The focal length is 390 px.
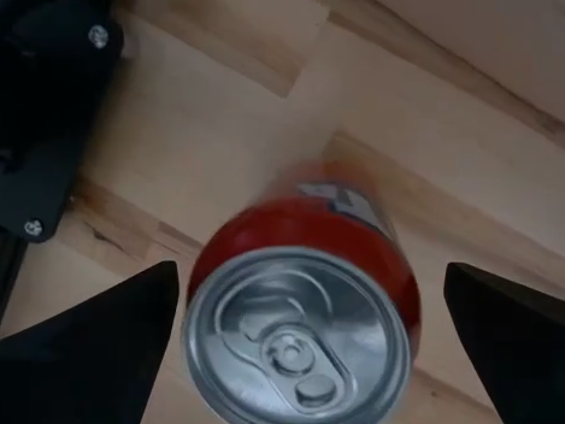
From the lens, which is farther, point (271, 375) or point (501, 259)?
point (501, 259)

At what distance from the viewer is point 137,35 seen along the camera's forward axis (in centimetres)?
19.7

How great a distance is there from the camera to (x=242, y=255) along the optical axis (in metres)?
0.096

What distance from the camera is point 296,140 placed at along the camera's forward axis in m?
0.200

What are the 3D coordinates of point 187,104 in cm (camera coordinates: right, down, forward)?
(-5.0, -5.6, 20.3)

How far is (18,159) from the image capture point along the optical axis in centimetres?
19.9

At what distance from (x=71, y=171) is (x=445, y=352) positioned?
22.5cm

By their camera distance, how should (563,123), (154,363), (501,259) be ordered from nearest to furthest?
(154,363) → (563,123) → (501,259)

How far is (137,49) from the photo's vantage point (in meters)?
0.199

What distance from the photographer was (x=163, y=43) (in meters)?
0.197

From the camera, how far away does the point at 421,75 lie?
185 millimetres

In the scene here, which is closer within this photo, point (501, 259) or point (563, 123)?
point (563, 123)

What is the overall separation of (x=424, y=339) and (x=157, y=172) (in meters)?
0.176

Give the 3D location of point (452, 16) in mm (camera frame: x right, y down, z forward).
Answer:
(77, -89, 176)

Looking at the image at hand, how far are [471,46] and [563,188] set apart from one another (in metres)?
0.083

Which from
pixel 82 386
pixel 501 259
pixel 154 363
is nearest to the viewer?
pixel 82 386

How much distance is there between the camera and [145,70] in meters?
0.201

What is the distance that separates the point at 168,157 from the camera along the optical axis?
0.695 ft

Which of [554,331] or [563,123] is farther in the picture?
[563,123]

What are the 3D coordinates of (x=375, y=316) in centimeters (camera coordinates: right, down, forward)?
(2.3, 2.5, 9.5)

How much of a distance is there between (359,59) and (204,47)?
77mm

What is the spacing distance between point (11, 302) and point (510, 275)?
0.302m

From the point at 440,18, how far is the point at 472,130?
5.4 cm
